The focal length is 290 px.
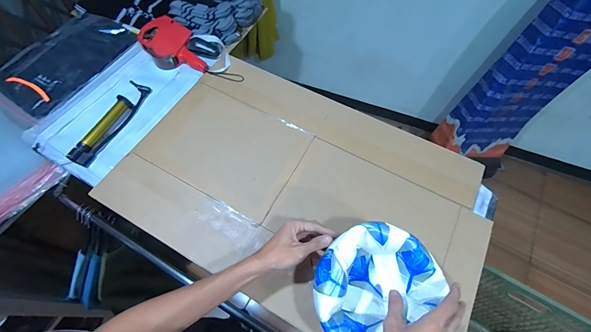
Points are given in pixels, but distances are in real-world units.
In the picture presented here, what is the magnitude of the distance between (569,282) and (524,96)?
996 mm

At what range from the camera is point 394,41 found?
1.701 m

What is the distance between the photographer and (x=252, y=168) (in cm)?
68.3

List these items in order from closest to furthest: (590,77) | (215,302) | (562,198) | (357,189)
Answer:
(215,302) < (357,189) < (590,77) < (562,198)

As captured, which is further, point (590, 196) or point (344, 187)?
point (590, 196)

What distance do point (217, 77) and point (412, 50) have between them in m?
1.313

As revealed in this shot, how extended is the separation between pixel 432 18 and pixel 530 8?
1.346ft

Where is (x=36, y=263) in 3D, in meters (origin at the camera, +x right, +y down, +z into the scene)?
(-0.897, 0.337, 1.007)

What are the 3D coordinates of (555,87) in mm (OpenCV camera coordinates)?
(1203, -365, 1347)

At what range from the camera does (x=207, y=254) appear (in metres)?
0.586

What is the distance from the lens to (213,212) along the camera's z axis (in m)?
0.625

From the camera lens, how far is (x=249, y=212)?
628 millimetres

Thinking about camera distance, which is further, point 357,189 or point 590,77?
point 590,77

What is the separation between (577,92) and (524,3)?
0.594 m

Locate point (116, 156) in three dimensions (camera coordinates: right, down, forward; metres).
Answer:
(-0.424, -0.022, 0.689)

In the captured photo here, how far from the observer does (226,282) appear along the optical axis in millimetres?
466

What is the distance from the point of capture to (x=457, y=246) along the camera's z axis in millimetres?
604

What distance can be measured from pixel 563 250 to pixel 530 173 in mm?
457

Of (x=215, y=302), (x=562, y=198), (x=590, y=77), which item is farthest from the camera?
(x=562, y=198)

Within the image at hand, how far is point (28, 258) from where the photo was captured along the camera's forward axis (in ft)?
3.202

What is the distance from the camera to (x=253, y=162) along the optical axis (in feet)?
2.262
